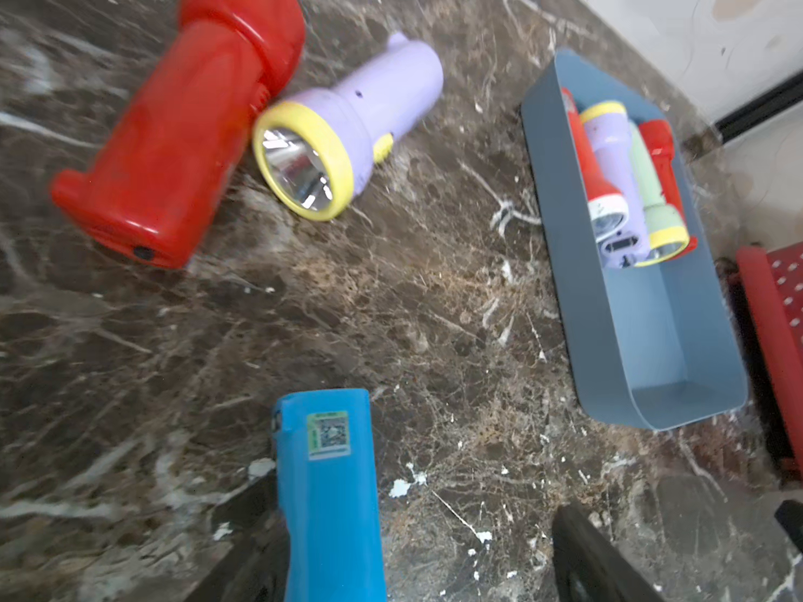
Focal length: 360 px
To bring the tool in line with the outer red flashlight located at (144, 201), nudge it left.
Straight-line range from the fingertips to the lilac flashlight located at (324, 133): 13 cm.
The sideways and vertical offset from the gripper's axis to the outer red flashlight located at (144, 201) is 9 cm to the left and 7 cm up.
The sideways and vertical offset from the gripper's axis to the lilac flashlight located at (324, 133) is 4 cm to the left and 9 cm up.
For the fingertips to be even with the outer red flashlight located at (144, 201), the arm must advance 6 cm.
